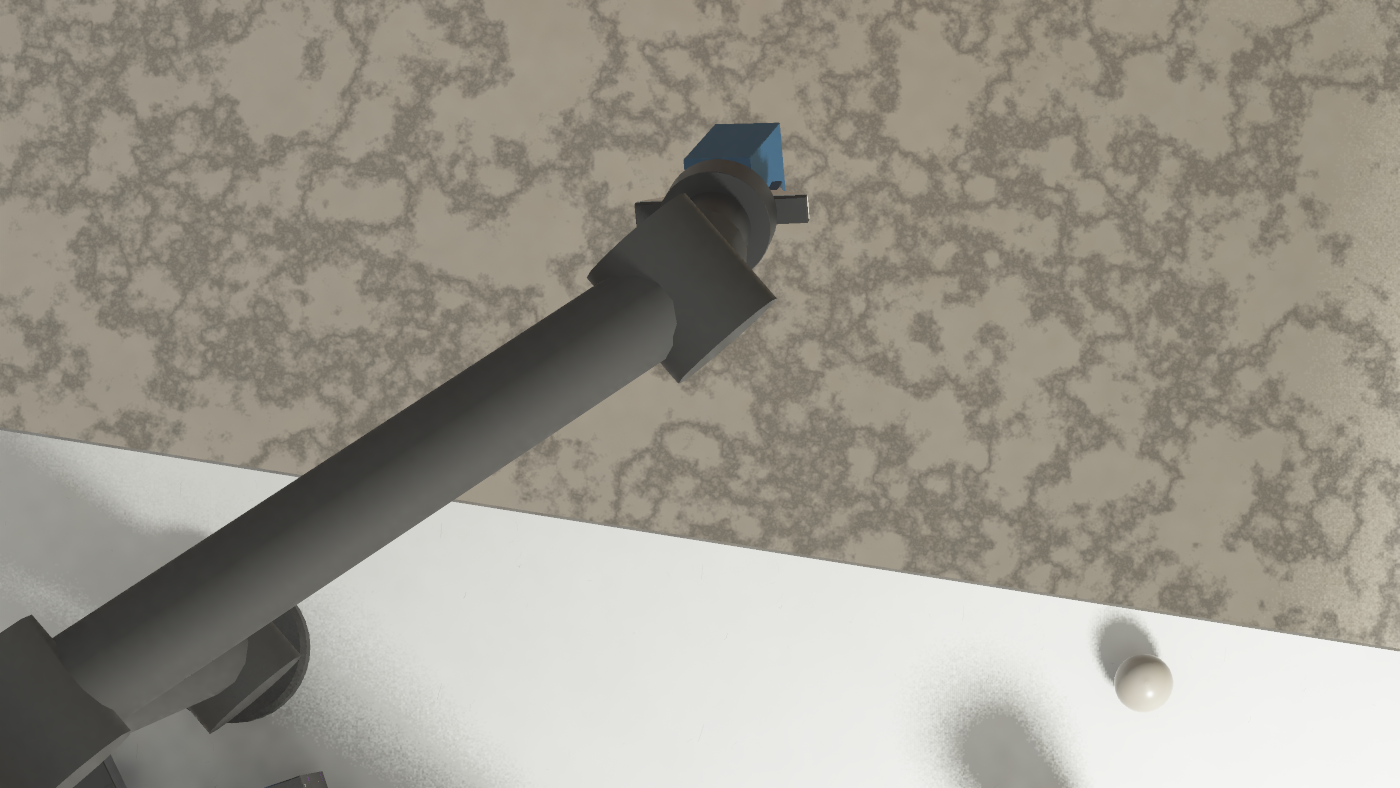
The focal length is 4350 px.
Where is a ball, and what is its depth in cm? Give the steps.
Pixel: (1143, 683)
Edges: (1114, 683), (1172, 683)
Size in pixels = 1172 - 1114 = 58 px
Physical size ≈ 3.9 cm
Distance from the camera = focal length * physical size / size in pixels = 4350 * 3.9 / 58 = 292.5 cm
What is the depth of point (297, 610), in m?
2.93
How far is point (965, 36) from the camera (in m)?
3.74
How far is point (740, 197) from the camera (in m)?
2.71
